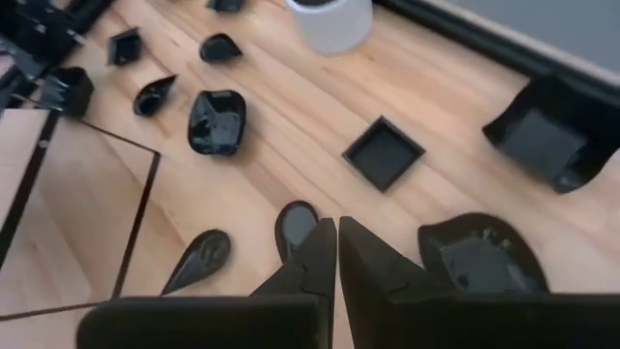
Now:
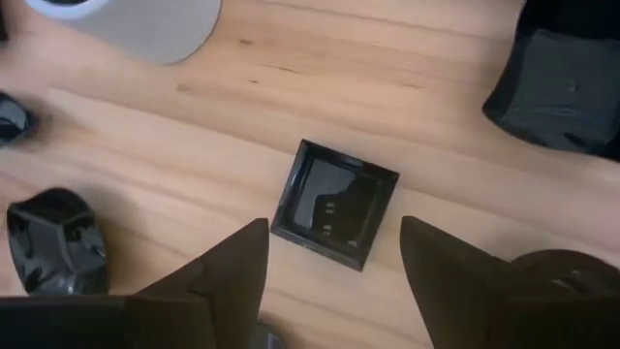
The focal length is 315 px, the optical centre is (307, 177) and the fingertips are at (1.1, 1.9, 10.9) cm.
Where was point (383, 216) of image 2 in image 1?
[403, 172]
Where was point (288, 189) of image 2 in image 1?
[359, 140]
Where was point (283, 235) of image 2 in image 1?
[345, 163]
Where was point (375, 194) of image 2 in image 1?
[406, 159]
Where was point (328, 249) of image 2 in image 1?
[366, 180]
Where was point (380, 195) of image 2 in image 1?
[408, 161]
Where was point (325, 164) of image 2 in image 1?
[386, 135]
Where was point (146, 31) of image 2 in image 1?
[328, 31]
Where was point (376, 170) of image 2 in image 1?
[413, 145]
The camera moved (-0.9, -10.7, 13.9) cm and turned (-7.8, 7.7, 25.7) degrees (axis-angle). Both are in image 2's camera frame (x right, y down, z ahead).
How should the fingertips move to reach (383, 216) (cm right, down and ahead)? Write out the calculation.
Same point in image 1: (403, 172)
Lens distortion: small
Without the rotation = (403, 172) rotated by (7.8, -7.7, -25.7) degrees = (340, 99)
Parallax in y = 99 − 216 = -117 px
Pixels from centre = 99 − 177 = -78 px
Depth = (focal length × move down − pixels from centre × move ahead) / parallax = (315 × (-10.7) − (-78) × 13.9) / (-117) = (-3370.5 − (-1084.2)) / (-117) = -2286.3 / (-117) = 19.5 cm
Right of the camera = (x − centre x) × depth / focal length = (383 − 307) × 19.5 / 315 = 4.7 cm
Down from the camera = (y − centre y) × depth / focal length = (216 − 177) × 19.5 / 315 = 2.4 cm
From the fingertips = (right, down, depth) − fingertips = (4.7, 2.4, 19.5) − (1.1, 1.9, 10.9) = (3.6, 0.5, 8.6) cm
Between the fingers? no
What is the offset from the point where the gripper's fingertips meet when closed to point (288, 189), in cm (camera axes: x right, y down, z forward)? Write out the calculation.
Same point in image 1: (359, 140)
Lens distortion: small
Without the rotation = (359, 140) rotated by (7.8, -7.7, -25.7) degrees = (287, 87)
Parallax in y = 87 − 189 = -102 px
Pixels from centre = 87 − 177 = -90 px
Depth = (focal length × move down − pixels from centre × move ahead) / parallax = (315 × (-10.7) − (-90) × 13.9) / (-102) = (-3370.5 − (-1251)) / (-102) = -2119.5 / (-102) = 20.8 cm
Right of the camera = (x − centre x) × depth / focal length = (288 − 307) × 20.8 / 315 = -1.3 cm
Down from the camera = (y − centre y) × depth / focal length = (189 − 177) × 20.8 / 315 = 0.8 cm
From the fingertips = (right, down, depth) − fingertips = (-1.3, 0.8, 20.8) − (1.1, 1.9, 10.9) = (-2.4, -1.1, 9.9) cm
Between the fingers? no
